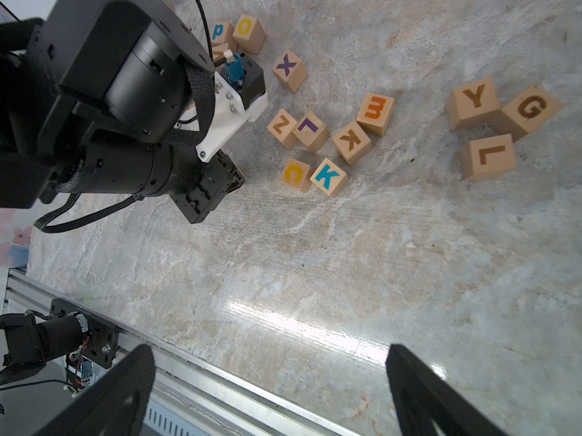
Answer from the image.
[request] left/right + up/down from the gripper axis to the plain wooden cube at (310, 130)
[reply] right: 3.9 centimetres / up: 4.5 centimetres
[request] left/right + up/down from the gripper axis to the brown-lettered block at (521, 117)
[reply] right: 21.0 centimetres / up: 6.6 centimetres
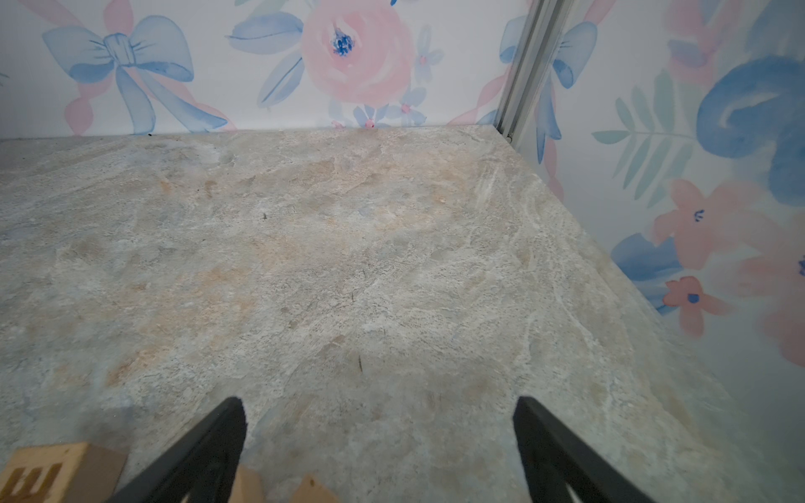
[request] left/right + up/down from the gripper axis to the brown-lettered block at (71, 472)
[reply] left: 13.3 centimetres / down: 4.4 centimetres
